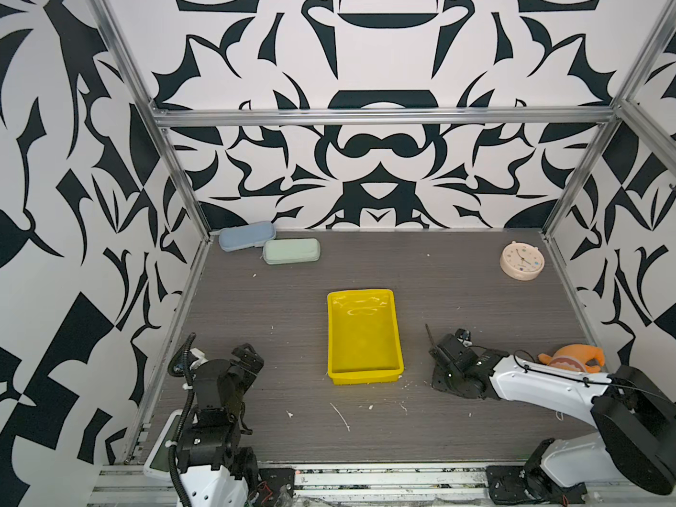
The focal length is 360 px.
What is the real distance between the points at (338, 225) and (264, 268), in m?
0.29
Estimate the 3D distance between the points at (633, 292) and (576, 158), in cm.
41.8
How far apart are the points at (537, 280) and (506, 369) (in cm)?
59.8
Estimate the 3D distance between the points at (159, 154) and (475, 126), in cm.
88.4
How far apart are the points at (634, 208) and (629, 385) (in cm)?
61.7
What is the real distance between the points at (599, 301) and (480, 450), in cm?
55.5
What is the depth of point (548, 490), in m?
0.66
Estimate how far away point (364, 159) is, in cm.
107.9
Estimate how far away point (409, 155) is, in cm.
106.8
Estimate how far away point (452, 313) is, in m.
1.03
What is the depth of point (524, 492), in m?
0.74
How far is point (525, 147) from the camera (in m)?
1.04
